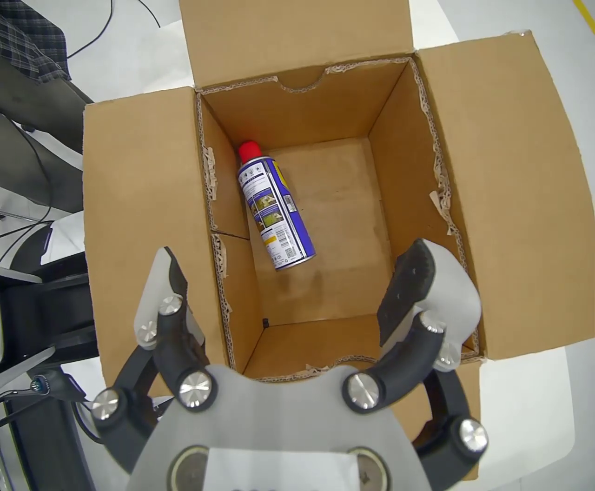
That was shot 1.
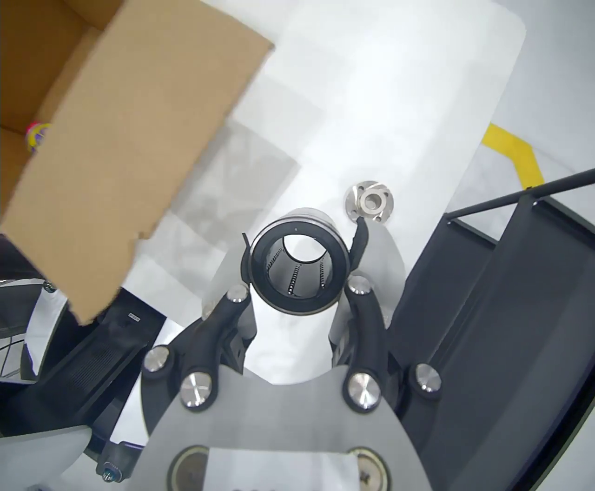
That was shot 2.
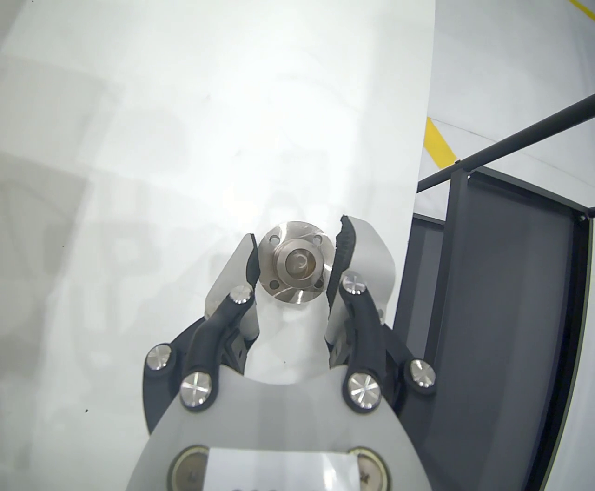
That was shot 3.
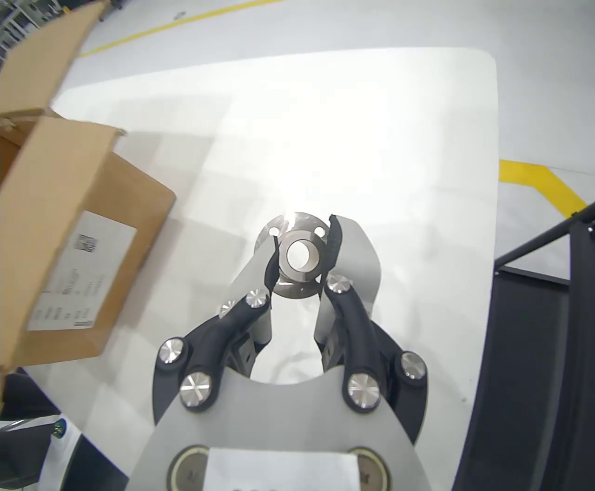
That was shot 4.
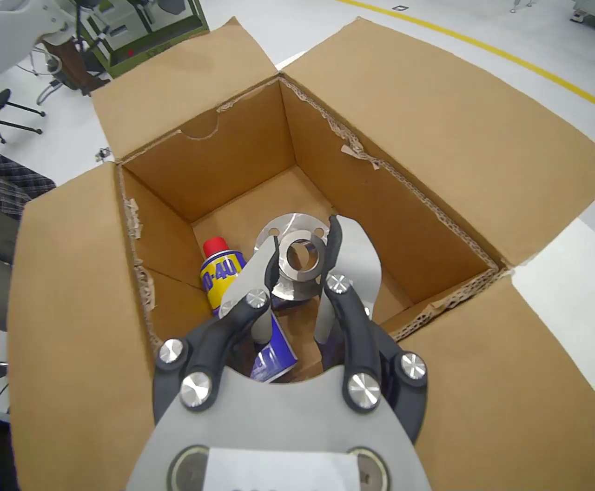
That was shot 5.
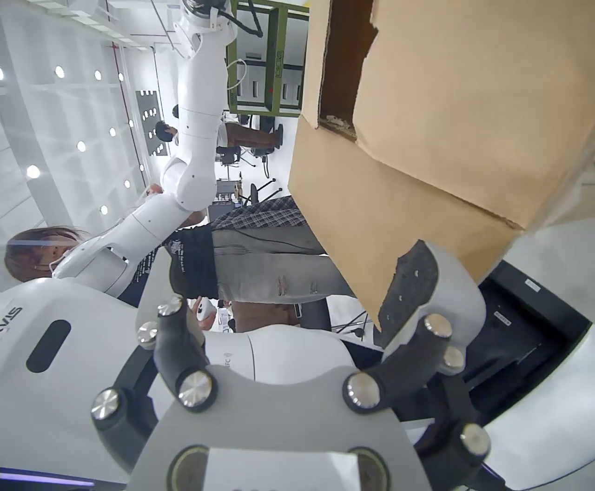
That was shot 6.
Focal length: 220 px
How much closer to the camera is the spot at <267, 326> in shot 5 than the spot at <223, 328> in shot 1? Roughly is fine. 12 cm
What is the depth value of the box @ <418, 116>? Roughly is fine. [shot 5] 19 cm
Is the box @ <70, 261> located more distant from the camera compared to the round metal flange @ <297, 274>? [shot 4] Yes
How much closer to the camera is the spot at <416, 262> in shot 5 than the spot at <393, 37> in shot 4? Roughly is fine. 95 cm
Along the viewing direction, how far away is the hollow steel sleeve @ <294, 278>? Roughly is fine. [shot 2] 12 cm
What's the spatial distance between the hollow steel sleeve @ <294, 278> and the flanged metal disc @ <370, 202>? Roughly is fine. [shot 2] 18 cm
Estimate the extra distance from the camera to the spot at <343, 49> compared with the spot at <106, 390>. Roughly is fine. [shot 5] 11 cm
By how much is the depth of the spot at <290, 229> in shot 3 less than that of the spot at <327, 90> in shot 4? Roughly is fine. 16 cm
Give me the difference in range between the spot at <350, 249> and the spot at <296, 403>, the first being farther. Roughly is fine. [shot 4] 4 cm
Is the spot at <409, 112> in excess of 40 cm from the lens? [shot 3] No
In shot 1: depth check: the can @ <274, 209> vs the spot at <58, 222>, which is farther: The spot at <58, 222>
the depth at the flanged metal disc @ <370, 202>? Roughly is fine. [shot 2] 26 cm
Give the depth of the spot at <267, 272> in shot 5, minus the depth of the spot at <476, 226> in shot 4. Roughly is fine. -9 cm
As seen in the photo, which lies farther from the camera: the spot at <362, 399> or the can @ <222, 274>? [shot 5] The can @ <222, 274>
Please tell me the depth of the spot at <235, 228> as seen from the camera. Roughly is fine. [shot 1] 29 cm
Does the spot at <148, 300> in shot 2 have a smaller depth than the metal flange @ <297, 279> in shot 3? No
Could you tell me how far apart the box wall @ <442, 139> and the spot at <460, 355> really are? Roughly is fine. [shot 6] 12 cm
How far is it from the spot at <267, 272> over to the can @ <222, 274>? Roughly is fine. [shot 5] 17 cm
